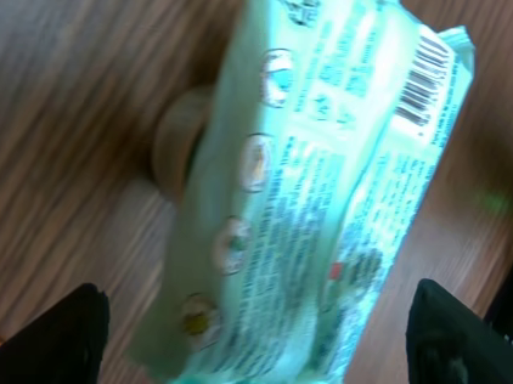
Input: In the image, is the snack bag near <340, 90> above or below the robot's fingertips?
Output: above
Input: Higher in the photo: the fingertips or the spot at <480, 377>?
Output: the fingertips
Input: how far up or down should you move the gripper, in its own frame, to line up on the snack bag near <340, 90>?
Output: up 4.6 centimeters
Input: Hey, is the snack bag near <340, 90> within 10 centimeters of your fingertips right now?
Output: yes
